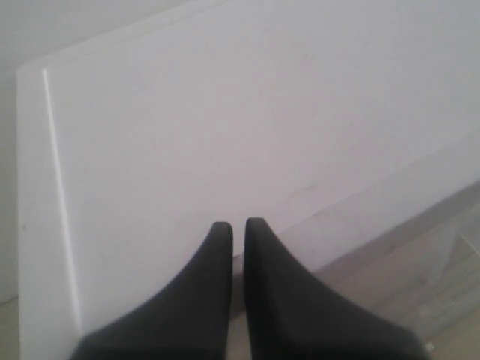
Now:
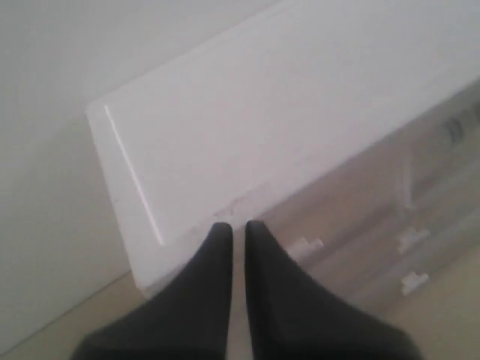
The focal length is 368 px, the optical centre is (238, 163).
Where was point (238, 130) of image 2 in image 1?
[224, 138]
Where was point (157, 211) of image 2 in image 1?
[83, 257]
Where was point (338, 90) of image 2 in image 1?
[375, 103]
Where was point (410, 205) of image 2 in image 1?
[440, 271]
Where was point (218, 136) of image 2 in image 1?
[195, 143]
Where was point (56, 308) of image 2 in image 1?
out of view
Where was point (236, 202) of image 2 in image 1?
hidden
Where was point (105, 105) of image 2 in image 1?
[46, 67]
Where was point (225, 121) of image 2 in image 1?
[207, 121]
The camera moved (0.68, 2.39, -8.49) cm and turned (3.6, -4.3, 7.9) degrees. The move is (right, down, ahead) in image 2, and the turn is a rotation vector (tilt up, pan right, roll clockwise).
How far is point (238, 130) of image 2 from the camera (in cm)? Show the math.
Same point in image 1: (224, 138)
Lens distortion: small
Corrected for the turn = (224, 138) rotated by (-3.6, 4.3, -7.9) degrees = (250, 161)
Disparity in y = 161 - 130 = 31 px
Pixels from centre = 161 - 163 = -2 px
Depth = (focal length * move down - pixels from centre * move ahead) / disparity = (368 * 2.39 - (-2) * (-8.49)) / 31 = (879.52 - 16.98) / 31 = 862.54 / 31 = 27.8 cm
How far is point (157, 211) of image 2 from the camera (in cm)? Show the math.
Same point in image 1: (83, 257)
Lens distortion: small
Corrected for the turn = (83, 257) rotated by (-3.6, 4.3, -7.9) degrees = (127, 298)
Disparity in y = 298 - 211 = 87 px
Pixels from centre = 298 - 163 = 135 px
Depth = (focal length * move down - pixels from centre * move ahead) / disparity = (368 * 2.39 - 135 * (-8.49)) / 87 = (879.52 - (-1146.15)) / 87 = 2025.67 / 87 = 23.3 cm
